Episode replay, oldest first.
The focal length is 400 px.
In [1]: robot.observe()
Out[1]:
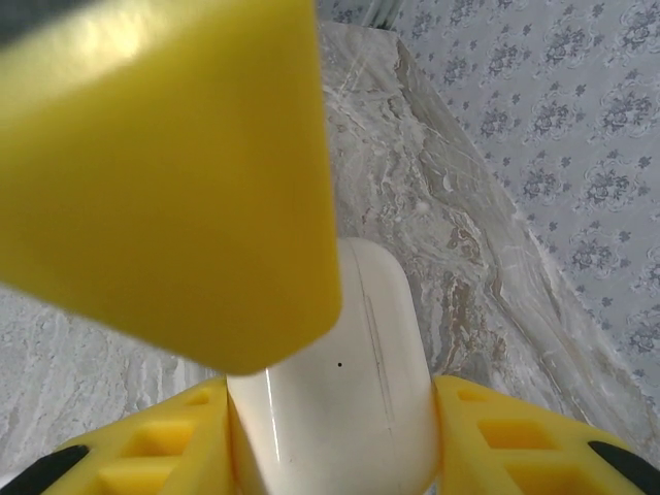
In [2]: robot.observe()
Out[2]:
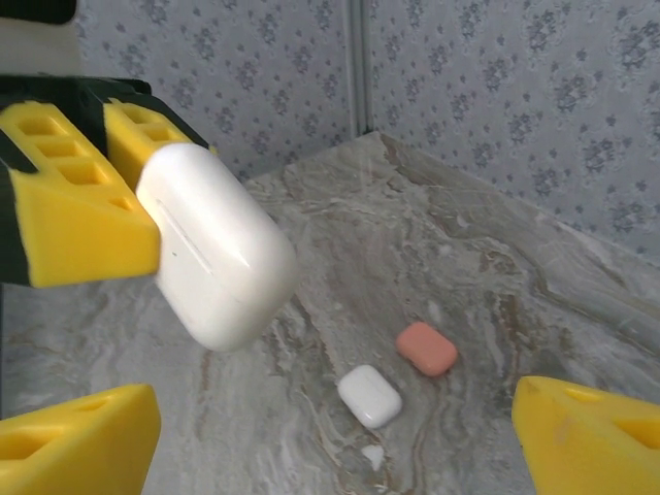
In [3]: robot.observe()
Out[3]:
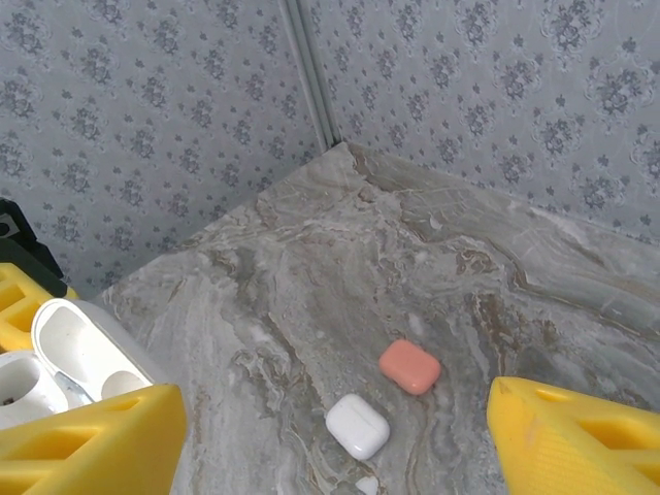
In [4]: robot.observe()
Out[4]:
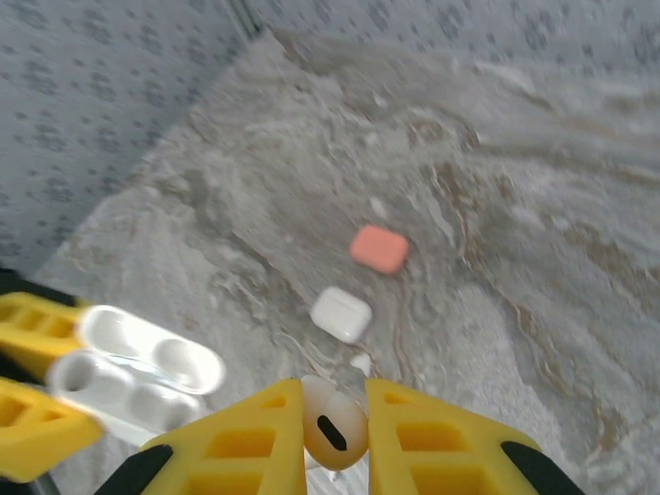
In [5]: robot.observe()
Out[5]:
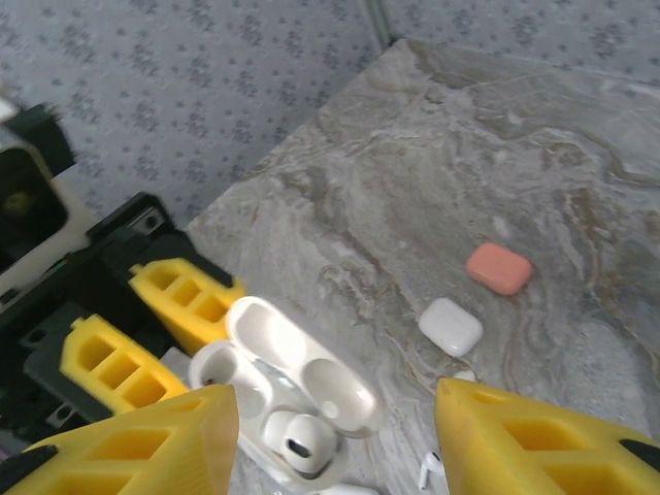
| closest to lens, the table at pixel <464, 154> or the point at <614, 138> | point at <614, 138> |
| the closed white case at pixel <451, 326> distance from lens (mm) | 390 |
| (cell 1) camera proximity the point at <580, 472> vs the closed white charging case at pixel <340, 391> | point at <580, 472> |
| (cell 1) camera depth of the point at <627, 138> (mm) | 457 |
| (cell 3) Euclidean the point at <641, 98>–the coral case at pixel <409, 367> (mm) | 362 |
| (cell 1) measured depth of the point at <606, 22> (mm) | 457 |
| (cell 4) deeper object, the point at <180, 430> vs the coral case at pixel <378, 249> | coral case at pixel <378, 249> |
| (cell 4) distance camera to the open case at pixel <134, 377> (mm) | 159 |
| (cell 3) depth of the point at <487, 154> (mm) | 601 |
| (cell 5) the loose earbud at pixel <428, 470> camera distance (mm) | 348 |
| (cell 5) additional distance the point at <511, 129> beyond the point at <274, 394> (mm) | 397 |
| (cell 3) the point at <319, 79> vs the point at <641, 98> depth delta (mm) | 406 |
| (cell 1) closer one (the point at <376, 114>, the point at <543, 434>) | point at <543, 434> |
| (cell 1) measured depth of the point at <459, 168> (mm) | 559 |
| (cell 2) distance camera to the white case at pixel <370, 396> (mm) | 373 |
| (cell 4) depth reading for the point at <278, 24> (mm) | 757 |
